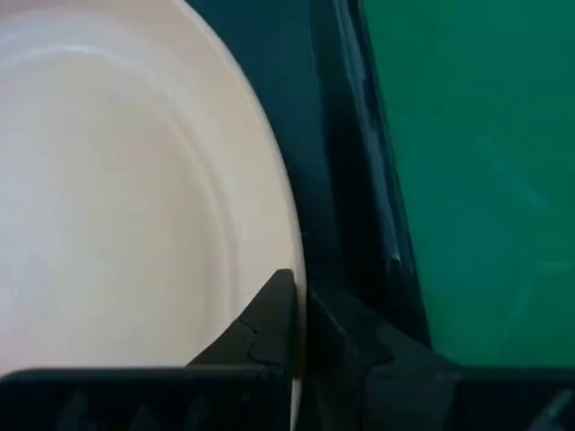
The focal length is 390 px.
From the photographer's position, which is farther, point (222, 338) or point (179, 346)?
point (179, 346)

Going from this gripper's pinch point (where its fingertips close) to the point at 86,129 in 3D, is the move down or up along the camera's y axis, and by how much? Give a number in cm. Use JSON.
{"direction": "up", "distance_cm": 5.3}

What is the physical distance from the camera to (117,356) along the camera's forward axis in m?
0.13

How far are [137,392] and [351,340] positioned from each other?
0.134ft

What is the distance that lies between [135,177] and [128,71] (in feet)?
0.13

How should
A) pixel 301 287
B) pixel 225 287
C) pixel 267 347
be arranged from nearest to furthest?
pixel 267 347, pixel 301 287, pixel 225 287

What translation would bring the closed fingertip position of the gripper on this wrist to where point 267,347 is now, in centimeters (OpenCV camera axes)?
(-0.6, 0.1, -4.8)

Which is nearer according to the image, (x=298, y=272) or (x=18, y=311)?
(x=298, y=272)

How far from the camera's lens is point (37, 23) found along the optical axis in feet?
0.46

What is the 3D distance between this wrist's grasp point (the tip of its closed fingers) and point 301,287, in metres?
0.02

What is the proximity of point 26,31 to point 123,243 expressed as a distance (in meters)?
0.09

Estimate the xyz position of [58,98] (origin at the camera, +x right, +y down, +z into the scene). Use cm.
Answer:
(-8.9, -4.5, 14.5)

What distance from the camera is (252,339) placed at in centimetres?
6.4

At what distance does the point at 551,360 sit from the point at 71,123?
0.619 feet

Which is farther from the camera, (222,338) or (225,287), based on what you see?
(225,287)

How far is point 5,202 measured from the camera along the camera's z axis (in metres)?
0.15

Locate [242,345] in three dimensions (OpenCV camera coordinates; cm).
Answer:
(-0.7, 2.1, 6.2)

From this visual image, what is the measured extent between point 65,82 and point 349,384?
0.15m

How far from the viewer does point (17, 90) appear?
147 mm

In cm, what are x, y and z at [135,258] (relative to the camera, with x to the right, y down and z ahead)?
(-5.5, 1.5, 13.6)

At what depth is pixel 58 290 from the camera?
0.14m

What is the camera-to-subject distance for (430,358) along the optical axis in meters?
0.06

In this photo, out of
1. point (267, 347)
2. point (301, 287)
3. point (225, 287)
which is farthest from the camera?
point (225, 287)

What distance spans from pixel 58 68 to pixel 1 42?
0.082 ft

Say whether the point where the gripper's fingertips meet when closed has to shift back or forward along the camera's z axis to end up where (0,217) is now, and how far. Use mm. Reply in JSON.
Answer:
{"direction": "forward", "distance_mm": 36}

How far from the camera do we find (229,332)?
6.7 cm

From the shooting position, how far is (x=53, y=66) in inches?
5.69
